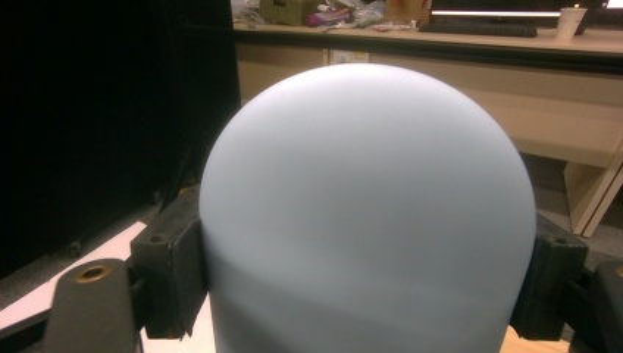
What's the depth to the spot at (589, 83)? Round it. Don't use digits. Answer: One hundred fourteen centimetres
From the camera, how far is the spot at (485, 177)? Round it. Don't use digits. Answer: Six centimetres
What is the distance between the camera and the spot at (535, 143)? Round it. Don't use digits. Answer: One hundred thirty-three centimetres
